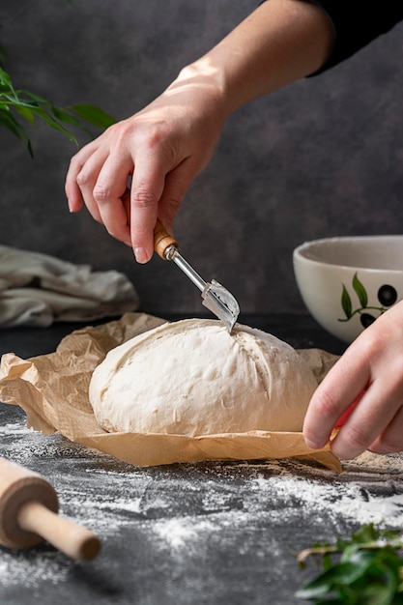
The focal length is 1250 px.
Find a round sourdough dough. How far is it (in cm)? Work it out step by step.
Location: (201, 381)
Edge pixels: (91, 385), (315, 381)
Span in the image = √((315 - 91)² + (385 - 381)²) = 224 px
Real span ≈ 20.7 cm
Depth = focal length · real span / span in the image = 1250 · 20.7 / 224 = 115.5 cm
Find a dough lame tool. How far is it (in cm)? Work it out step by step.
Location: (207, 289)
Edge pixels: (123, 196), (236, 320)
Span in the image = √((236 - 123)² + (320 - 196)²) = 168 px
Real span ≈ 16.0 cm
Depth = focal length · real span / span in the image = 1250 · 16.0 / 168 = 119.0 cm
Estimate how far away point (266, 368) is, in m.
1.160
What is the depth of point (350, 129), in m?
1.683
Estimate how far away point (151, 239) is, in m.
1.191
